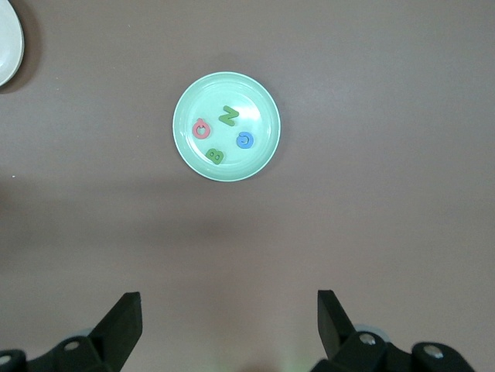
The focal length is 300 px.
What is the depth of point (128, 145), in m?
0.584
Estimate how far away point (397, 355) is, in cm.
10.2
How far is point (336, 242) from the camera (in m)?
0.609
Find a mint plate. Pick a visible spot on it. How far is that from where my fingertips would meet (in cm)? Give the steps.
Where the fingertips would meet: at (229, 296), depth ≈ 16.4 cm
Mint plate: at (189, 148), depth ≈ 56.8 cm
Forward = object depth - fingertip depth = 56.8 - 16.4 = 40.4 cm
Right of the fingertips ≈ -10.2 cm
Down from the fingertips ≈ -13.3 cm
Distance = √(forward² + right² + down²) = √(40.4² + (-10.2)² + (-13.3)²) = 43.7 cm
